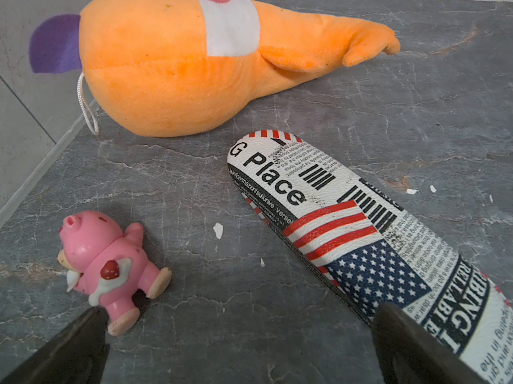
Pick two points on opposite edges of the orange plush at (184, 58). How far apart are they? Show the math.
True size ≈ 21.6 cm
Opposite edges: (30, 58), (370, 58)
Apparent size = 370 − 30 = 340 px
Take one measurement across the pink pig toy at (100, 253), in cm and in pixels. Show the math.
True size ≈ 5.1 cm
Opposite edges: (66, 218), (136, 290)
Apparent size = √((136 − 66)² + (290 − 218)²) = 100 px
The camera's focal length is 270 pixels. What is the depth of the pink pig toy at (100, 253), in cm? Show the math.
Distance from the camera = focal length × true size / apparent size = 270 × 5.1 / 100 = 13.8 cm
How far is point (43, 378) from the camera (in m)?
0.07
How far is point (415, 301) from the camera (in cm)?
11.4
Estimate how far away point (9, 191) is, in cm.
26.0
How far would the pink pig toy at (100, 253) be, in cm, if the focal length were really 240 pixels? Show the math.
Distance from the camera = focal length × true size / apparent size = 240 × 5.1 / 100 = 12.2 cm
